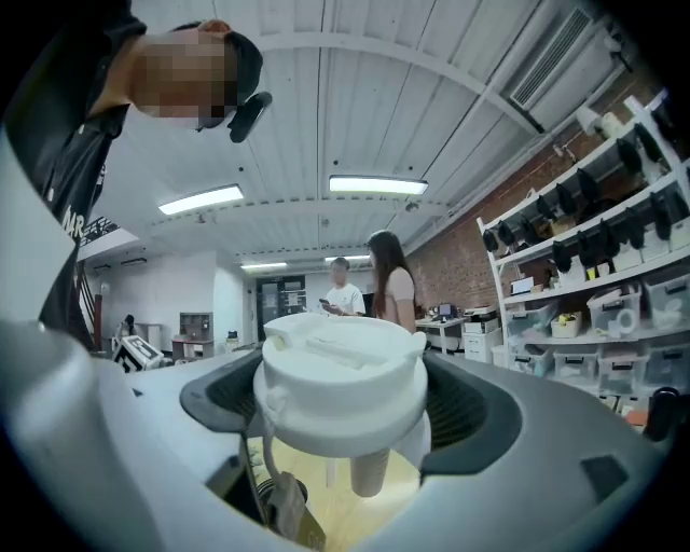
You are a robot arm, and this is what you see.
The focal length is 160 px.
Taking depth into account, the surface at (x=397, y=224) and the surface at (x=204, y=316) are 4.65 metres apart.
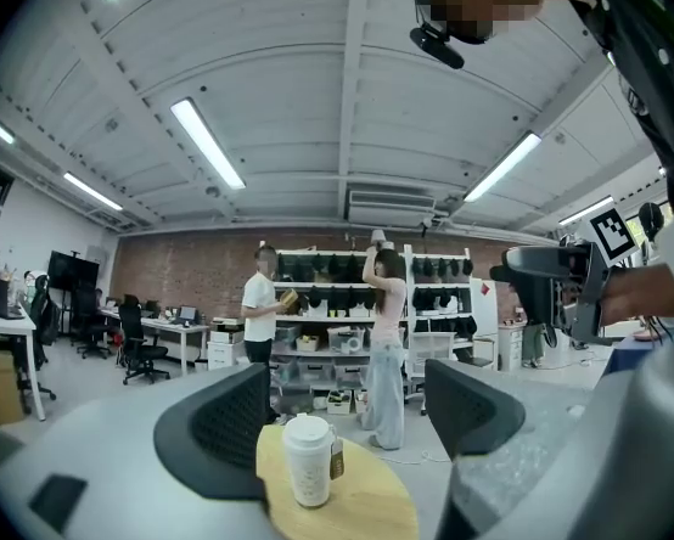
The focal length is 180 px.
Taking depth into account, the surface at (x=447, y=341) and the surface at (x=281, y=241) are 2.83 metres apart.
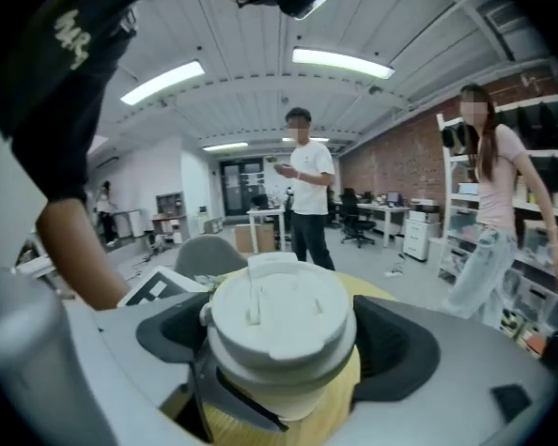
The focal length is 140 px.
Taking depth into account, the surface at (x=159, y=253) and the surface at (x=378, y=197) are 5.45 metres apart.
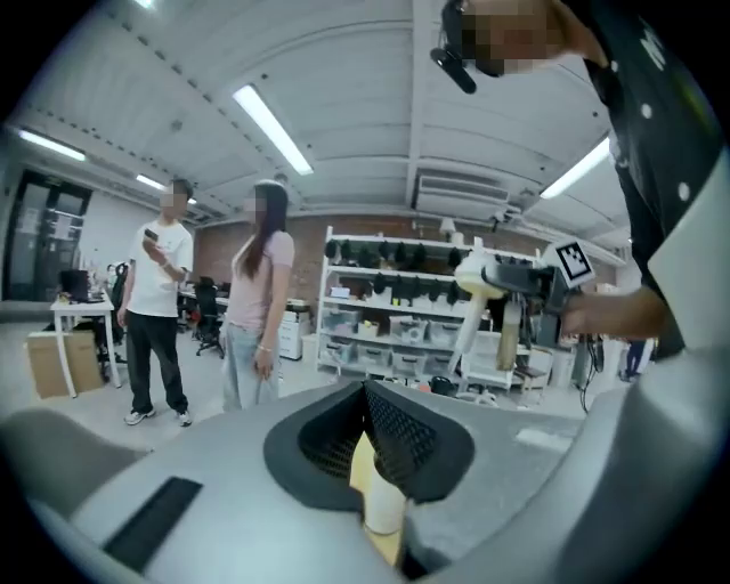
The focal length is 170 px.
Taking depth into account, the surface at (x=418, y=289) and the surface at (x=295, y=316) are 1.76 metres apart.
